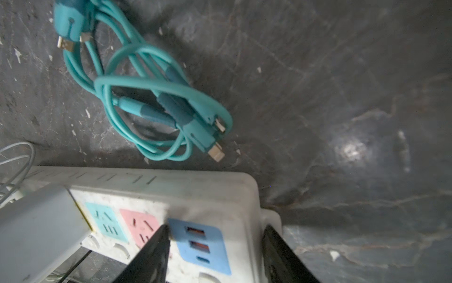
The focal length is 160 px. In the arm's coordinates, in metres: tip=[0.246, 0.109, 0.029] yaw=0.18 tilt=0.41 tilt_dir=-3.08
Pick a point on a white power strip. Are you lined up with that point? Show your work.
White power strip: at (211, 210)
Where the gripper would land: (214, 231)
Error right in the picture ≈ 0.003 m
Error up in the picture ≈ 0.028 m
Picture right, in the arm's axes = (cos(yaw), sin(yaw)) = (cos(0.18), sin(0.18)) = (0.984, 0.179)
Picture up, in the arm's axes = (-sin(yaw), cos(yaw)) = (-0.179, 0.984)
Move = error right · picture right + error up · picture up = 0.003 · (0.984, 0.179) + 0.028 · (-0.179, 0.984) = (-0.002, 0.028) m
Goal = tip + move = (0.246, 0.109) + (-0.002, 0.028) = (0.244, 0.137) m
Distance to move = √((-0.002)² + 0.028²) = 0.028 m
Lined up (within 0.02 m)? 0.028 ≥ 0.02, so no
